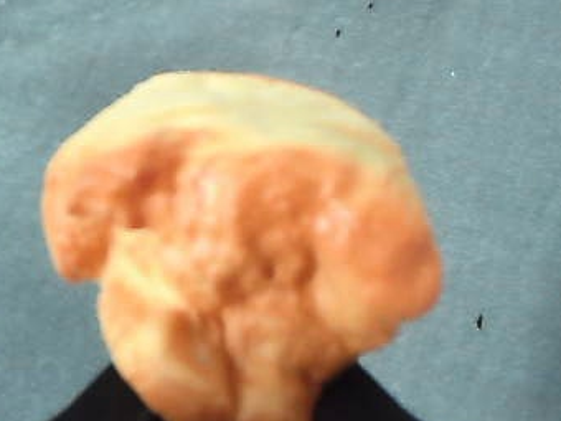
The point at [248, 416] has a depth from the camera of 9 centimetres.
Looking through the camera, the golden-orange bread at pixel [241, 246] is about 8 centimetres away.
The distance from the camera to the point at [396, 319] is 9 centimetres.
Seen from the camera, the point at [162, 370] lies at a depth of 8 centimetres.
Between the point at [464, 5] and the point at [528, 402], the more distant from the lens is the point at [464, 5].
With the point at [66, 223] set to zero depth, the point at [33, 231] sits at 31 centimetres.
